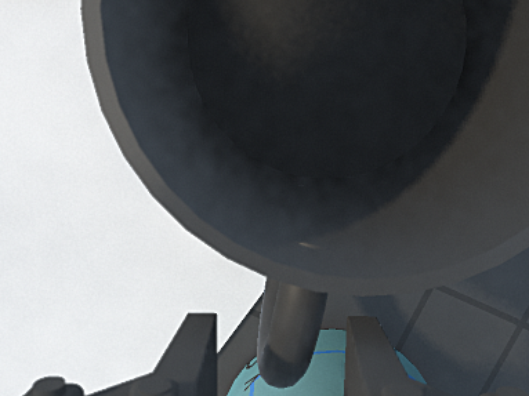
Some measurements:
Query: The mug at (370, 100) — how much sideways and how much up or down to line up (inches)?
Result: Aligning the claw with the mug at (370, 100) in the gripper's frame takes 1.1 inches right and 1.9 inches up.
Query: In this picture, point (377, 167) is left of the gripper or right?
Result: Point (377, 167) is positioned to the gripper's right.
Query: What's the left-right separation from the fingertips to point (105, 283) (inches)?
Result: To line the gripper up with point (105, 283), it needs to move 2.3 inches left.
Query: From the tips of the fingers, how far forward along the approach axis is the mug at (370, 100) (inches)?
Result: The fingertips would come level with the mug at (370, 100) after a forward move of 3.2 inches.
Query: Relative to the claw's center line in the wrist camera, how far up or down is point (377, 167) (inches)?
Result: In the gripper frame, the vertical correction needed to align with point (377, 167) is 1.1 inches up.
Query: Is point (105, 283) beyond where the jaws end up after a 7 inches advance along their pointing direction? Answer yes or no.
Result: No.
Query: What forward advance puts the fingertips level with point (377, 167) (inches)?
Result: Point (377, 167) lies ahead of the gripper tips, along the gripper axis, by 3.2 inches.
